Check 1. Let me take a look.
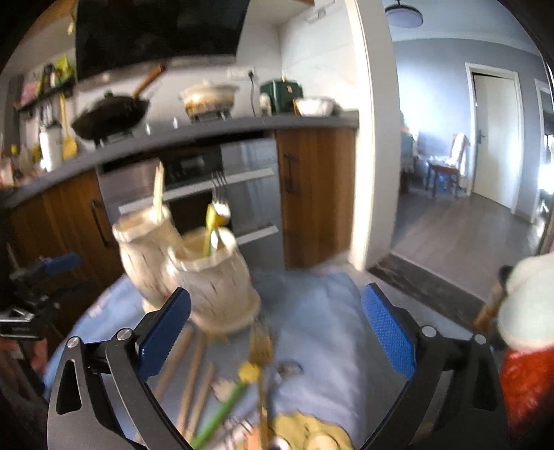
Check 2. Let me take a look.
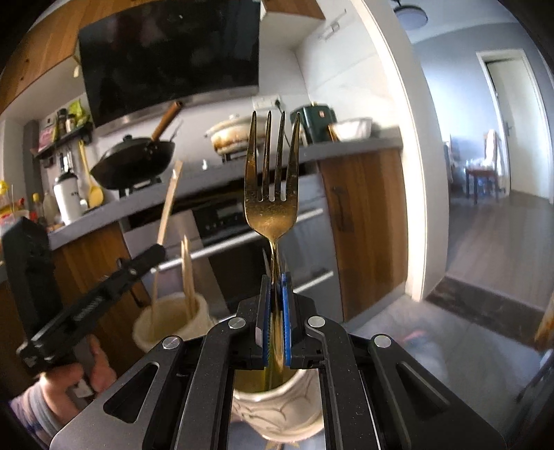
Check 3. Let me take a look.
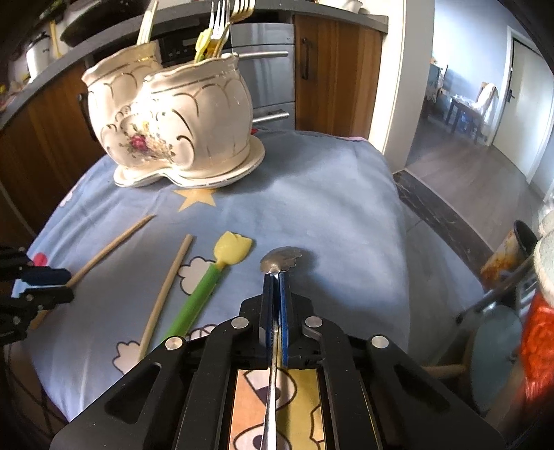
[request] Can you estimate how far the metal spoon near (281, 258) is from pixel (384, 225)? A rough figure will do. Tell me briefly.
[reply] About 9 centimetres apart.
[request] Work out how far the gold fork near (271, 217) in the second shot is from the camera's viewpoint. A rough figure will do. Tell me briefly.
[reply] About 15 centimetres.
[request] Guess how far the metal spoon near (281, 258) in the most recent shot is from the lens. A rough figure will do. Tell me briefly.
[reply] Roughly 13 centimetres from the viewpoint.
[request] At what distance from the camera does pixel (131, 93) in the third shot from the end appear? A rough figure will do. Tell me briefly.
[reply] Its depth is about 76 centimetres.
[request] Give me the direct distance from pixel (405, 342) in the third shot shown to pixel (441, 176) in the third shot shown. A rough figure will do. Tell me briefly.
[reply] Around 148 centimetres.
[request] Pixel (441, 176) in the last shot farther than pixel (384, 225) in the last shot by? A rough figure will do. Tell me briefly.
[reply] It's 93 centimetres farther away.
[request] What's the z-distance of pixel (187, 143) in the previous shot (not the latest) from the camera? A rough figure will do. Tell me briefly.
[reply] I'd say 96 centimetres.
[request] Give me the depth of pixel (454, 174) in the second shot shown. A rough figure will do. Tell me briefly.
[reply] That's 212 centimetres.
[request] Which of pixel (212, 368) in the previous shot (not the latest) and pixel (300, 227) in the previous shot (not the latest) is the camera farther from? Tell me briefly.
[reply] I think pixel (300, 227) in the previous shot (not the latest).
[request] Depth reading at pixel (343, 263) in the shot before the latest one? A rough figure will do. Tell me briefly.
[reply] The camera is 73 centimetres from pixel (343, 263) in the shot before the latest one.
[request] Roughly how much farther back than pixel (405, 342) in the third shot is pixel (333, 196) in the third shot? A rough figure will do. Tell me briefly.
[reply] Just about 8 centimetres.
